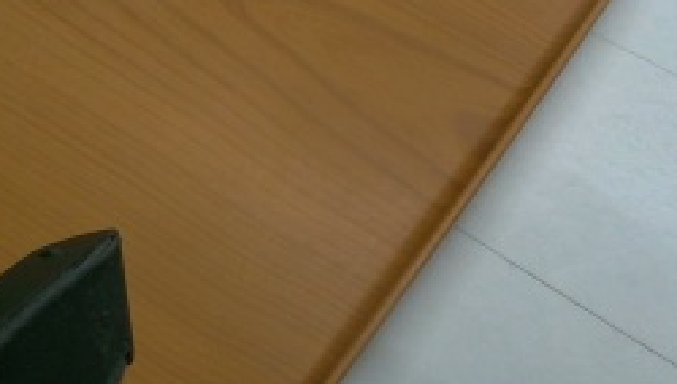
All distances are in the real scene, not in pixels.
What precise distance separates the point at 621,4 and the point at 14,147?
0.219 metres

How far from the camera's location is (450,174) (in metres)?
0.187

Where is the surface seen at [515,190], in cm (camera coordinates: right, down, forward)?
(5.7, 0.0, 18.5)

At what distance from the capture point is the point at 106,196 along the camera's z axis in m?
0.187

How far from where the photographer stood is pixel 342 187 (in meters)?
0.186

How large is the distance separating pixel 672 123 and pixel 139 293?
18.0 centimetres

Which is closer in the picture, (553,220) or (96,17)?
(553,220)

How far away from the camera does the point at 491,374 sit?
16.2 centimetres

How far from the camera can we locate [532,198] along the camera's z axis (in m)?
0.184

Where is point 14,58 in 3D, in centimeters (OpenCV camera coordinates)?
(-11.3, -4.7, 21.2)

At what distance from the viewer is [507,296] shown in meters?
0.171

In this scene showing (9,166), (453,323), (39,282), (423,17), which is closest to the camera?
(39,282)

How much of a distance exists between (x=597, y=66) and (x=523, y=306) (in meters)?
0.093

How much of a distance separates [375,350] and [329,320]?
0.051 ft

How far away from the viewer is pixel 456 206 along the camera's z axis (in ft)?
0.559

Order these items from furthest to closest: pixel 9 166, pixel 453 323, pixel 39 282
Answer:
1. pixel 9 166
2. pixel 453 323
3. pixel 39 282

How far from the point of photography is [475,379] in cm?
16.1

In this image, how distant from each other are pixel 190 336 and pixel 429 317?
0.224 feet

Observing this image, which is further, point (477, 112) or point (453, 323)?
point (477, 112)

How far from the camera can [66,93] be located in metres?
0.204

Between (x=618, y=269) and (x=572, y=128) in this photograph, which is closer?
(x=618, y=269)

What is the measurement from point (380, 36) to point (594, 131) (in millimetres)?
80

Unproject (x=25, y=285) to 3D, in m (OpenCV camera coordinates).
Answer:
(-0.038, 0.012, 0.073)
